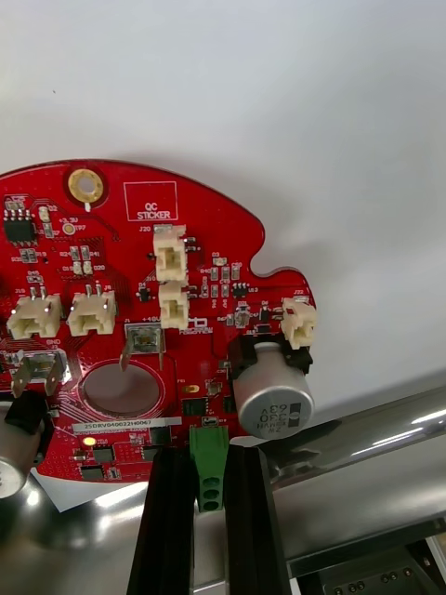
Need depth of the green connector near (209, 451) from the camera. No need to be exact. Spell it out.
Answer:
Ninety-six millimetres.
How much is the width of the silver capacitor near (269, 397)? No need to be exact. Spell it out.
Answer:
Sixteen millimetres.
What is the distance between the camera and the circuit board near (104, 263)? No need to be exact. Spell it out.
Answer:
Seventy-five millimetres.
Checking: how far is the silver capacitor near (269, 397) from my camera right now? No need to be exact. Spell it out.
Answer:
Seventy-nine millimetres.
